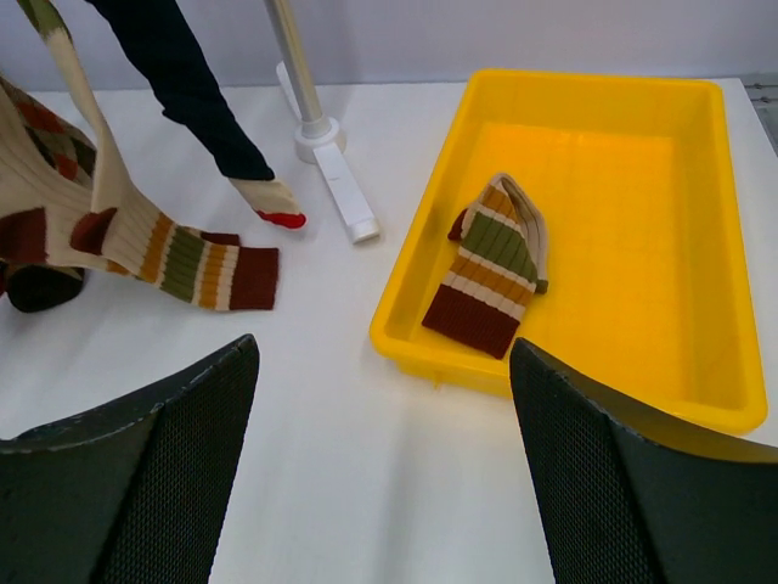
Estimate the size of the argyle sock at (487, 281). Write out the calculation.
Real size ≈ 13.9 cm
Endpoints: (461, 341), (527, 196)
Apparent size = √((527 - 461)² + (341 - 196)²) = 159 px
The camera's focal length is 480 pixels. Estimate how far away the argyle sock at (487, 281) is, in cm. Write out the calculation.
Distance = focal length × real size / apparent size = 480 × 13.9 / 159 = 42.0 cm
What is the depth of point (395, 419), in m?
0.357
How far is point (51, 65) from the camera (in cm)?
74.2
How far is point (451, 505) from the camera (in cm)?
31.7
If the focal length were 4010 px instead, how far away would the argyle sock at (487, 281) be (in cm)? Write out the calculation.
Distance = focal length × real size / apparent size = 4010 × 13.9 / 159 = 350.6 cm
